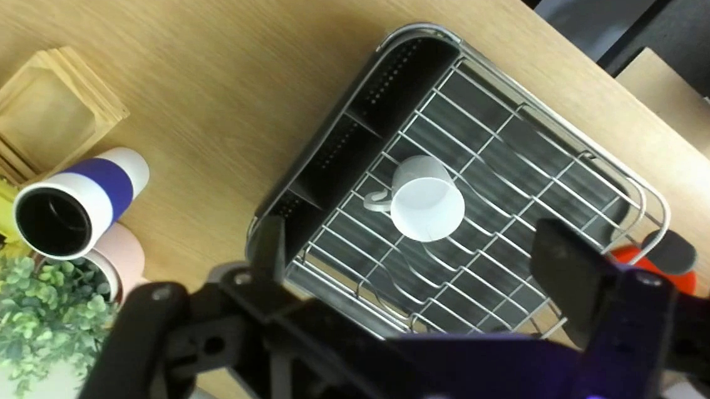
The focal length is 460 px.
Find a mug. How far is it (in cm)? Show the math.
Pixel: (427, 207)
Edges: (395, 227), (449, 176)
Apparent size = sqrt((449 - 395)^2 + (227 - 176)^2) = 74 px
Real size: about 7.7 cm
Depth = focal length * real size / apparent size = 460 * 7.7 / 74 = 47.9 cm
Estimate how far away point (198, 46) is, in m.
0.553
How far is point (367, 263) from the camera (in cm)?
61.7
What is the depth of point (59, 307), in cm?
50.2
